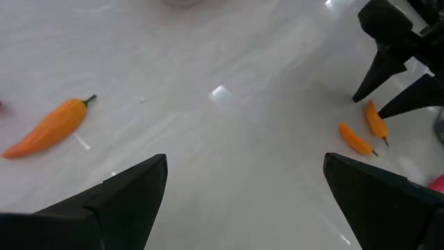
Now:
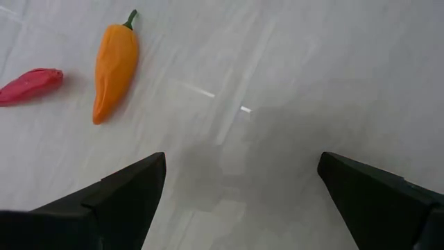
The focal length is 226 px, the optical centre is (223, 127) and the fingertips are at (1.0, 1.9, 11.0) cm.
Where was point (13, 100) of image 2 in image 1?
out of view
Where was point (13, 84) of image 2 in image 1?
out of view
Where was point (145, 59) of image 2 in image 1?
[83, 129]
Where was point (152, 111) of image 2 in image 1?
[67, 168]
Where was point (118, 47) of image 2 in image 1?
[70, 113]
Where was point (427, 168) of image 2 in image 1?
out of view
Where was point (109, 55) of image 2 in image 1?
[61, 115]
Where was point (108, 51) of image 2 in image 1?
[62, 112]
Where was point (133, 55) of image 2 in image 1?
[76, 123]
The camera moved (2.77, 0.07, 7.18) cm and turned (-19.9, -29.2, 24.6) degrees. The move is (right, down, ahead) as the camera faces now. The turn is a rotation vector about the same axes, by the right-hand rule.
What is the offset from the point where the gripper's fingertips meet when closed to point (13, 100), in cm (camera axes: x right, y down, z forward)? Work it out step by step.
Match in image 1: out of view, so can't triangulate
Depth by eye ≈ 13.7 cm
Right of the camera ≈ -12.9 cm
Down from the camera ≈ -1.7 cm
Offset = (right, down, depth) - fingertips = (-12.9, -1.7, 13.7) - (1.0, 1.9, 11.0) = (-13.9, -3.6, 2.7) cm
If I closed now, would that point be between the fingertips? no
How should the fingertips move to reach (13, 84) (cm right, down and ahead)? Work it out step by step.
Match in image 1: out of view, so can't triangulate
Depth by eye ≈ 13.4 cm
Right of the camera ≈ -12.7 cm
Down from the camera ≈ -2.6 cm
Offset = (right, down, depth) - fingertips = (-12.7, -2.6, 13.4) - (1.0, 1.9, 11.0) = (-13.7, -4.5, 2.4) cm
If I closed now, would that point be between the fingertips? no
